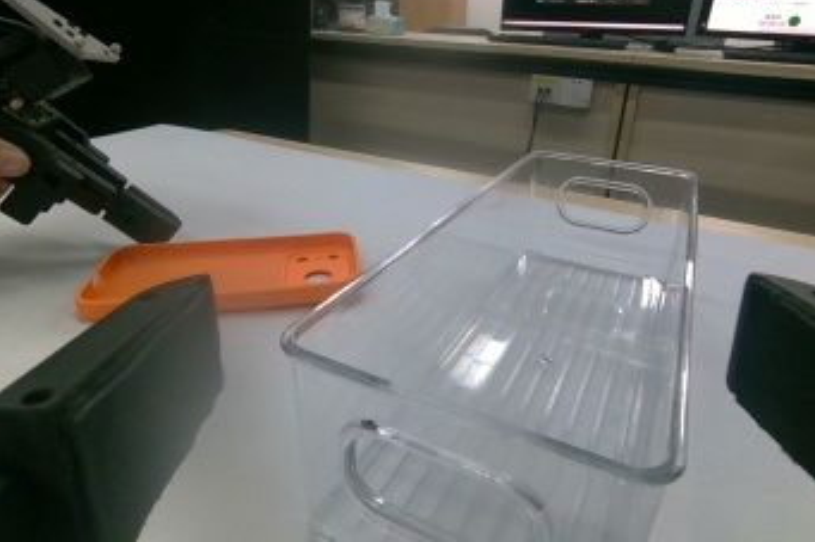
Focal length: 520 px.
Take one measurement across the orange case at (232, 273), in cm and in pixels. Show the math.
True size ~ 15.2 cm
Opposite edges: (85, 283), (357, 266)
Size in the image = sqrt((357 - 85)**2 + (283 - 266)**2) = 273 px
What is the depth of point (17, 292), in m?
0.296
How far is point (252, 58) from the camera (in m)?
1.468
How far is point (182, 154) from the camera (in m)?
0.573
